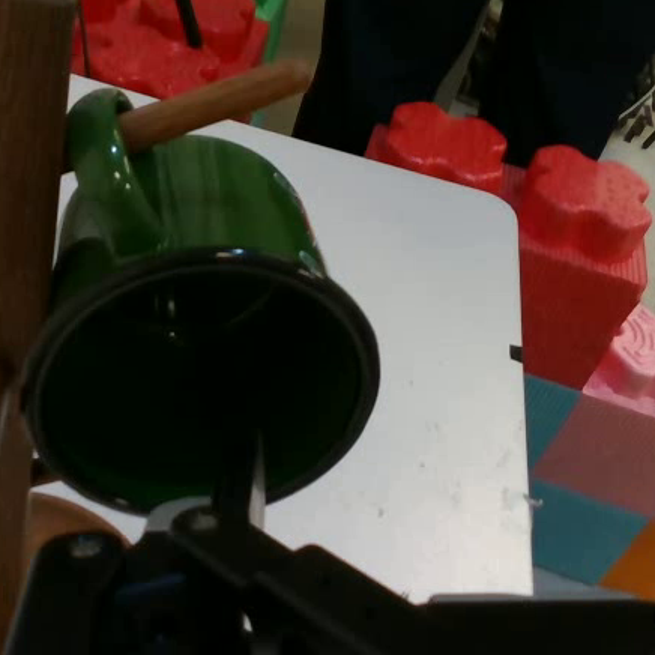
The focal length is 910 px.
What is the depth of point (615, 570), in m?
1.157
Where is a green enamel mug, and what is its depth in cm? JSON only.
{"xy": [202, 325], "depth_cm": 30.9}
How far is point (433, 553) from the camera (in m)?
0.494
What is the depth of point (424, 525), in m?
0.506
